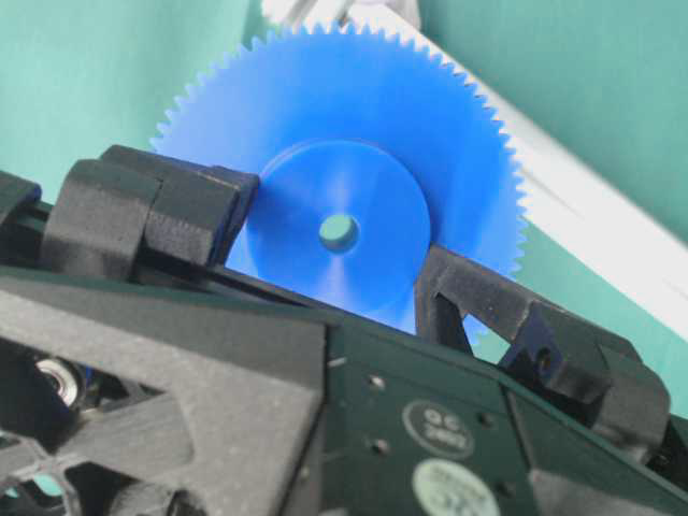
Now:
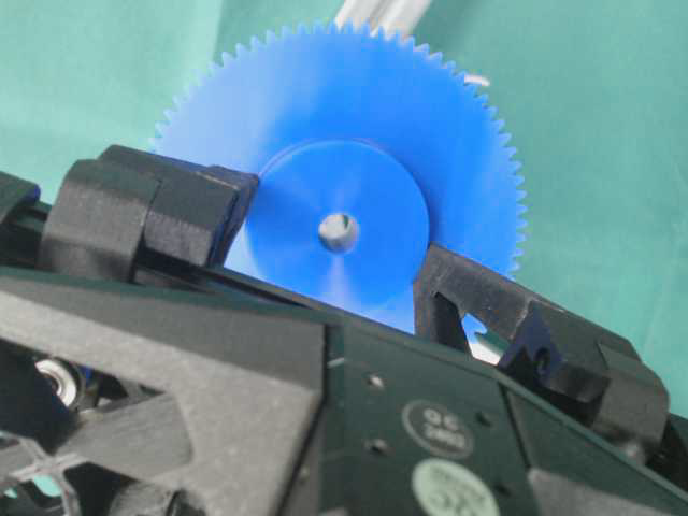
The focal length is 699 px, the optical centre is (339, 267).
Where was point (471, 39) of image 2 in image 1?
out of view
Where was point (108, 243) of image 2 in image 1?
moved
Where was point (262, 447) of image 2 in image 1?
moved
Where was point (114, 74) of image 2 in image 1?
out of view
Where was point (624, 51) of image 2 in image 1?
out of view
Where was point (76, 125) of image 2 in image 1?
out of view
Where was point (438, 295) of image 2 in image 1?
moved
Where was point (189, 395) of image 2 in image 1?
moved
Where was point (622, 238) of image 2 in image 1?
[671, 41]
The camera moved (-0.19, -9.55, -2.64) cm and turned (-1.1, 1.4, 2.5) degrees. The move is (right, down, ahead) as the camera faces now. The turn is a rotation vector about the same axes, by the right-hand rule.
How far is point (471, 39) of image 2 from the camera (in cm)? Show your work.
Match in image 1: out of view, so can't triangulate
Depth ≈ 29.9 cm
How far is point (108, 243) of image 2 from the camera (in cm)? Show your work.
Match in image 1: it moved, so can't triangulate
Depth ≈ 11.6 cm
